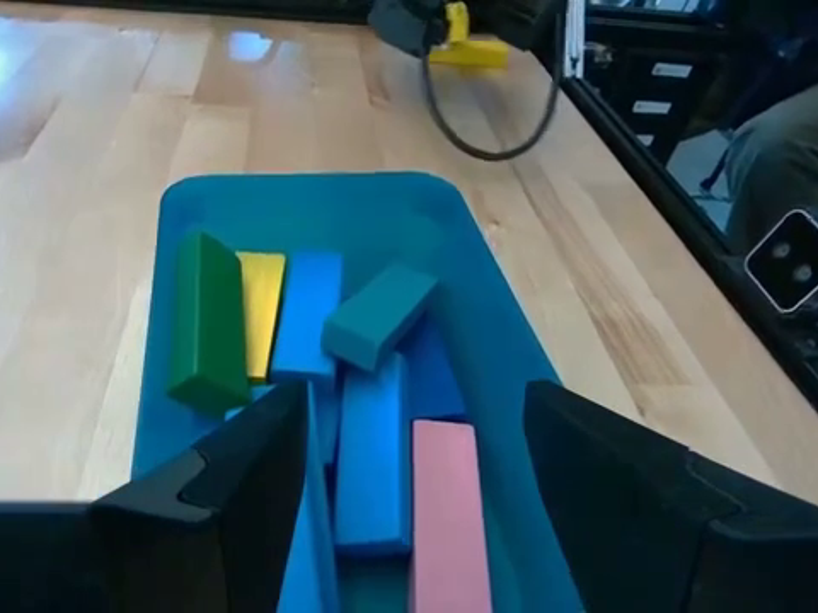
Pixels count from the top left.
Looking from the camera, where would a wedge on the pink bar at 452,588 stop it from drifting sideways into the yellow bar at 263,264, right or left?
Answer:
left
Moving the yellow bar at 263,264 away from the photo's centre by pulling: which side is the puller on, right or left?
Answer:
left
If each object's y is its pixel distance from the top edge of the image, which is nearer zero, the yellow bar at 263,264 or the pink bar at 452,588?
Answer:
the yellow bar
